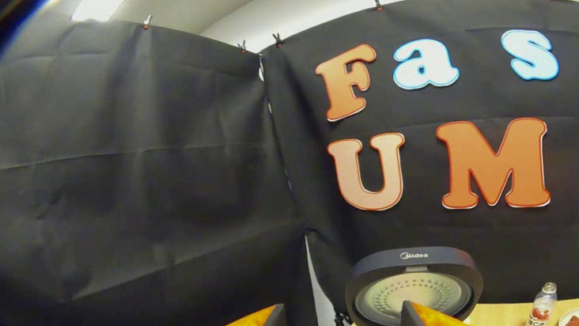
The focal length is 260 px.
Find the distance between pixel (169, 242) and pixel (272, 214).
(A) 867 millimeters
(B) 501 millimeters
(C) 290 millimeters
B
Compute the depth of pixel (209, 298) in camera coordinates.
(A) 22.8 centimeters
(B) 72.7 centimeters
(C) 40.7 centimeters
B
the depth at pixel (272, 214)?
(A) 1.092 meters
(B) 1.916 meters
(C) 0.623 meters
A
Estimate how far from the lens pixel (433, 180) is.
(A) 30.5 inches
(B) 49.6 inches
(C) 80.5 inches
A
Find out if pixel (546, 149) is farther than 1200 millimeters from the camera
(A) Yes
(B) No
B
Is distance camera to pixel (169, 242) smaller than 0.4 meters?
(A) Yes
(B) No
B
